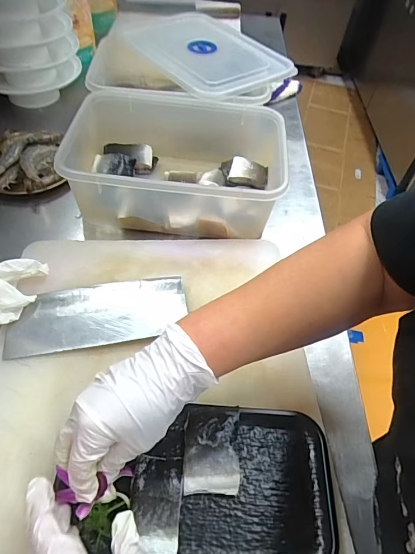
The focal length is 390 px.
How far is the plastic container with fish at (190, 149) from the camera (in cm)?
59.7
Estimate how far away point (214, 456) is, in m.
0.344
